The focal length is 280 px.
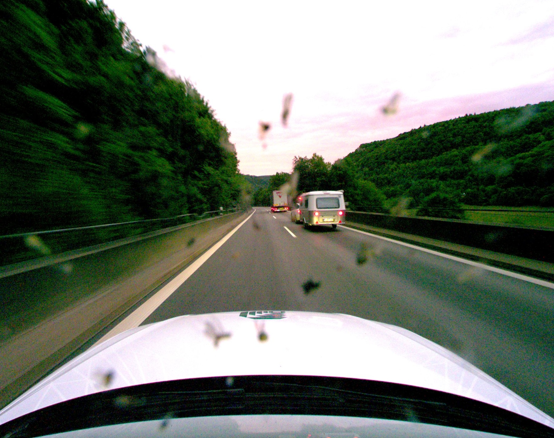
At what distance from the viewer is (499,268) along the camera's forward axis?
6.65 meters

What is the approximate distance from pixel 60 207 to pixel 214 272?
696cm

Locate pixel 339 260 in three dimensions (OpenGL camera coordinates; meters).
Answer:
(1.64, -1.09, -7.70)

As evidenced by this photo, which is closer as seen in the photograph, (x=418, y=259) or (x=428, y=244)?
(x=418, y=259)

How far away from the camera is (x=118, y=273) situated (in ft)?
17.3

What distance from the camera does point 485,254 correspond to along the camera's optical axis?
24.5 ft

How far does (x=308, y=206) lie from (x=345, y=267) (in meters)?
9.10

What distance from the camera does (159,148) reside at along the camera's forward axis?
34630 mm

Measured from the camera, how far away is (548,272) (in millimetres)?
5849

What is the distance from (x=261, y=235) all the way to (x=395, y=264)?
27.3 ft

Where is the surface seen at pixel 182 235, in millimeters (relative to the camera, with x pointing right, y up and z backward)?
(-3317, -545, -9544)

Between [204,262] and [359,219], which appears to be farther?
[359,219]

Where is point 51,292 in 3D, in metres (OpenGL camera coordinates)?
(-2.94, -0.95, -3.51)

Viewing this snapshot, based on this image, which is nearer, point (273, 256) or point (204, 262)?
point (204, 262)

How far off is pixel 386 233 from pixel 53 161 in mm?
14071

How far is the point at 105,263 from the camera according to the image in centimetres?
479

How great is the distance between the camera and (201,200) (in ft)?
101

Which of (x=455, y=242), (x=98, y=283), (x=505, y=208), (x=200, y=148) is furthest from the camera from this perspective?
(x=200, y=148)

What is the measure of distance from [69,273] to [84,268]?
31 cm

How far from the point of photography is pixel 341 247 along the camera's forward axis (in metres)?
9.87

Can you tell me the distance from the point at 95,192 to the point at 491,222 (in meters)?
13.0

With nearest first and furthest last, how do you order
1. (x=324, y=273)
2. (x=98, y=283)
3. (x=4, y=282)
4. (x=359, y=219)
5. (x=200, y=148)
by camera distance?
(x=4, y=282) → (x=98, y=283) → (x=324, y=273) → (x=359, y=219) → (x=200, y=148)

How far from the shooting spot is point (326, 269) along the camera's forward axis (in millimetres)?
6752
